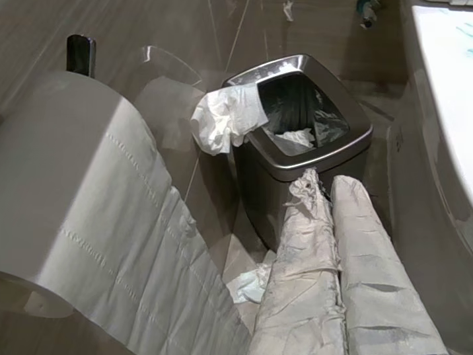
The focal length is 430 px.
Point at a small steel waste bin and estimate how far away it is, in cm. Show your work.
Pixel: (311, 108)
Opposite edges: (237, 176), (344, 88)
Apparent span = √((344 − 237)² + (176 − 88)²) = 139 px
Actual span ≈ 21.5 cm
Distance = focal length × actual span ÷ apparent span = 430 × 21.5 ÷ 139 = 66.5 cm
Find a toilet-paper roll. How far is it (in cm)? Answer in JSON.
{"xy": [65, 219], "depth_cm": 18.3}
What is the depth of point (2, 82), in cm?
25.4
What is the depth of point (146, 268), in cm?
25.2
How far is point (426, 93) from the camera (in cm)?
50.5
